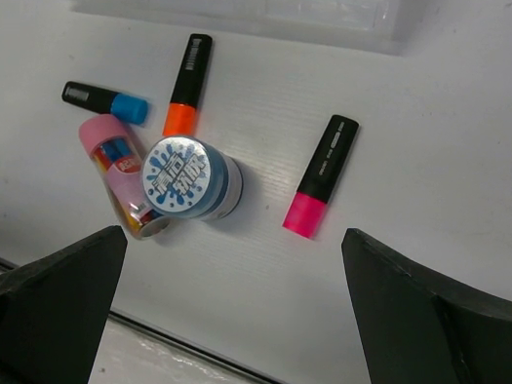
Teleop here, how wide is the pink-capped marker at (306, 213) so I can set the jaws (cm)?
2.5 cm
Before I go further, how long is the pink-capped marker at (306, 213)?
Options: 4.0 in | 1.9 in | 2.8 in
4.0 in
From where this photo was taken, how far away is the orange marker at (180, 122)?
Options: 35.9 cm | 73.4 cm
35.9 cm
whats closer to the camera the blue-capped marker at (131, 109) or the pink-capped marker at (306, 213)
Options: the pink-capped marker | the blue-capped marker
the pink-capped marker
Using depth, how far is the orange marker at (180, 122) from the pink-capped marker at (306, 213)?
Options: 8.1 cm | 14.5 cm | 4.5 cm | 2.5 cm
14.5 cm
